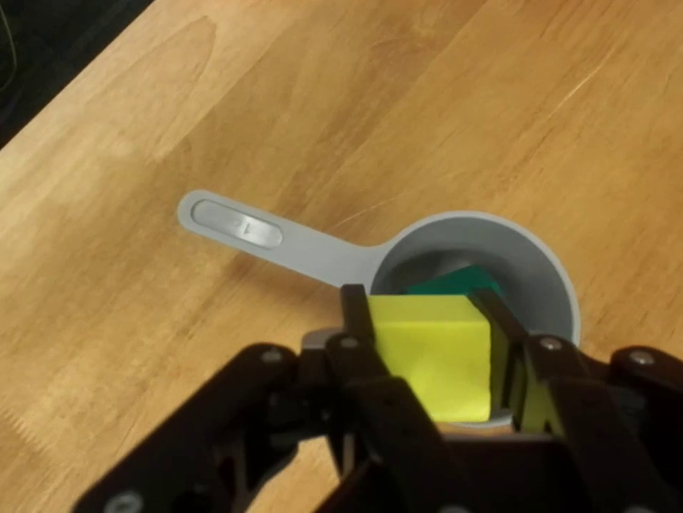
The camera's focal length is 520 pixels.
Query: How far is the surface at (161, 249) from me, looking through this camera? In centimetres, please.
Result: roughly 26.9 centimetres
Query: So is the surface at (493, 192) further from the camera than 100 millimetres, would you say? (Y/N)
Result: Y
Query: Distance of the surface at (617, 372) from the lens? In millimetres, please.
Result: roughly 121 millimetres
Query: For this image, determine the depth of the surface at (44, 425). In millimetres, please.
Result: roughly 248 millimetres
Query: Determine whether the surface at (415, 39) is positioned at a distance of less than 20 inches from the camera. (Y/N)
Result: Y
